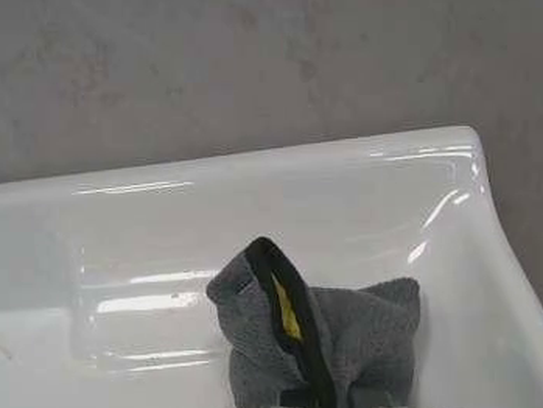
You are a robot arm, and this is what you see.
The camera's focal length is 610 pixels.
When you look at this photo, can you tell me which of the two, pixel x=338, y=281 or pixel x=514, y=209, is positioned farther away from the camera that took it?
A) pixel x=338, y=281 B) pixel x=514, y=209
B

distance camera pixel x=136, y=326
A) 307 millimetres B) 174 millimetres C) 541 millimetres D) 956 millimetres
A

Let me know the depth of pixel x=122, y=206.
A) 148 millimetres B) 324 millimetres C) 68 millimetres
B

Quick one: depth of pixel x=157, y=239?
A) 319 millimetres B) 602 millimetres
A

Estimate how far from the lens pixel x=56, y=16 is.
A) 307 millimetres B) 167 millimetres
A

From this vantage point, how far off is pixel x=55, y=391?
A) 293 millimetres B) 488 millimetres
A

